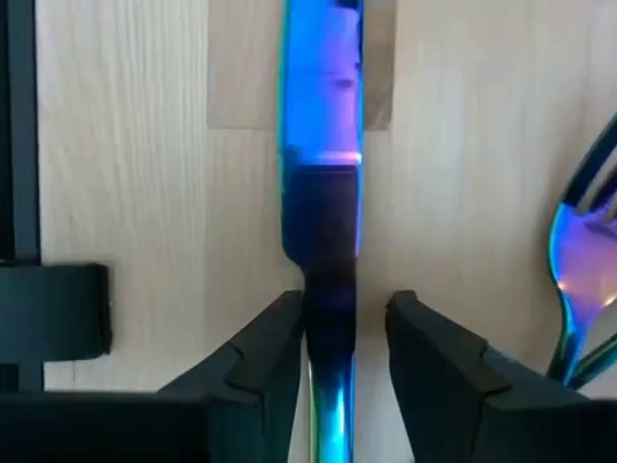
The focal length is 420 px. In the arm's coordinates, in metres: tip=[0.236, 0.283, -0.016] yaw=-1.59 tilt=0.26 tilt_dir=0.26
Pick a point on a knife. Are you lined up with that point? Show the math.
Knife: pixel (323, 193)
Where the gripper would land: (344, 304)
Offset right in the picture ≈ -0.006 m
Offset up in the picture ≈ 0.029 m
Picture right, in the arm's axes = (cos(yaw), sin(yaw)) = (cos(-1.59), sin(-1.59)) = (-0.019, -1.000)
Picture up, in the arm's axes = (-sin(yaw), cos(yaw)) = (1.000, -0.019)
Move = offset right × picture right + offset up × picture up = -0.006 × (-0.019, -1.000) + 0.029 × (1.000, -0.019) = (0.029, 0.005) m
New position = tip + move = (0.236, 0.283) + (0.029, 0.005) = (0.265, 0.288) m
Distance to move = √(0.029² + 0.005²) = 0.029 m
Lined up (within 0.02 m)? 0.029 ≥ 0.02, so no
